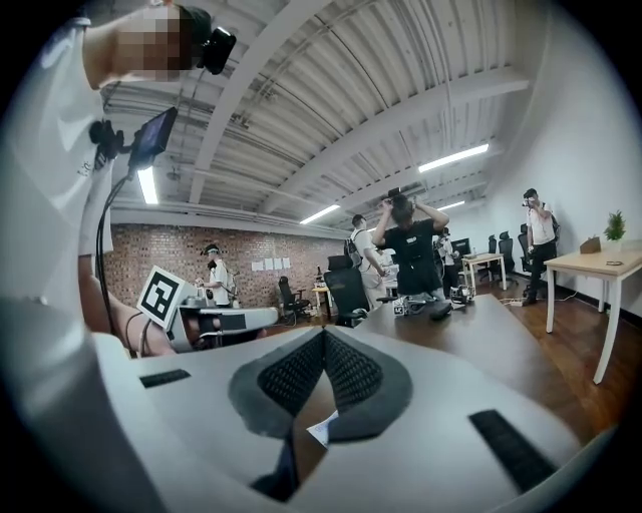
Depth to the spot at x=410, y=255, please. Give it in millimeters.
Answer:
1042
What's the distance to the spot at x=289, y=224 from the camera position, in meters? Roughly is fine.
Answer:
4.36
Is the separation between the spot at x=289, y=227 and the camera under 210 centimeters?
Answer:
no
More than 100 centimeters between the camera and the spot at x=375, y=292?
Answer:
yes
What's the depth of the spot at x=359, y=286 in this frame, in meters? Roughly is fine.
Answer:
1.65
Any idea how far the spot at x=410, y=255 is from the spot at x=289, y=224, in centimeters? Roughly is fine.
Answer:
379
